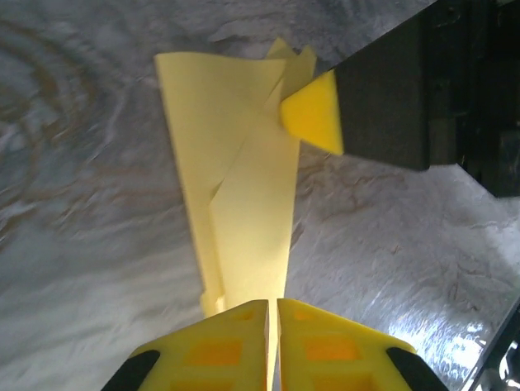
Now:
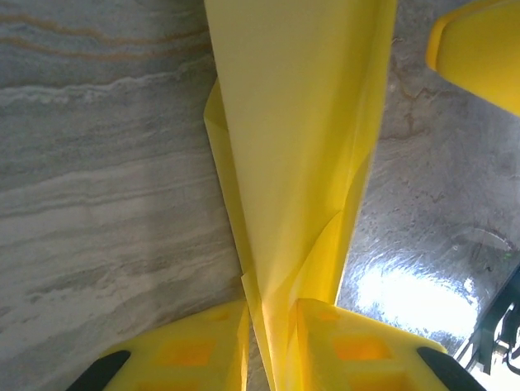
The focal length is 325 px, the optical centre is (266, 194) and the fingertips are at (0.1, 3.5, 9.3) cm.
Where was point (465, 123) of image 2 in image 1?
[406, 193]
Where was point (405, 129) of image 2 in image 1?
[351, 205]
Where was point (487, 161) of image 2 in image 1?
[440, 217]
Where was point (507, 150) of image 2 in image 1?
[459, 206]
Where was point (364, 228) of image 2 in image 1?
[330, 277]
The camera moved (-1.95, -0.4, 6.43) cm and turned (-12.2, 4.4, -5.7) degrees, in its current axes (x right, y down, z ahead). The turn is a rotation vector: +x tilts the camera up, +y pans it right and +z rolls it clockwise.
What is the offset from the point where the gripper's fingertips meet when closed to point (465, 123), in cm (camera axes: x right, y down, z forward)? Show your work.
In image 1: (406, 193)
Lens distortion: small
Corrected for the turn = (406, 193) rotated by (12.2, -4.4, 5.7) degrees = (382, 137)
Shift in x = 382 - 465 = -83 px
Pixels from centre = 382 - 266 = 116 px
Depth = (focal length × move right - pixels from centre × move ahead) / shift = (325 × (-1.95) - 116 × 6.43) / (-83) = (-633.75 - 745.88) / (-83) = -1379.63 / (-83) = 16.6 cm
Right of the camera ≈ 10.3 cm
Down from the camera ≈ -3.7 cm
Offset = (right, down, depth) - fingertips = (10.3, -3.7, 16.6) - (0.1, 3.5, 9.3) = (10.2, -7.2, 7.3) cm
Between the fingers? no
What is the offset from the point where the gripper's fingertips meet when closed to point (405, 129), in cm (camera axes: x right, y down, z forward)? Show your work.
In image 1: (351, 205)
Lens distortion: small
Corrected for the turn = (351, 205) rotated by (12.2, -4.4, 5.7) degrees = (328, 143)
Shift in x = 328 - 405 = -77 px
Pixels from centre = 328 - 266 = 62 px
Depth = (focal length × move right - pixels from centre × move ahead) / shift = (325 × (-1.95) - 62 × 6.43) / (-77) = (-633.75 - 398.66) / (-77) = -1032.41 / (-77) = 13.4 cm
Right of the camera = (x - centre x) × depth / focal length = (405 - 266) × 13.4 / 325 = 5.7 cm
Down from the camera = (y - centre y) × depth / focal length = (129 - 194) × 13.4 / 325 = -2.7 cm
Offset = (right, down, depth) - fingertips = (5.7, -2.7, 13.4) - (0.1, 3.5, 9.3) = (5.6, -6.2, 4.1) cm
Between the fingers? no
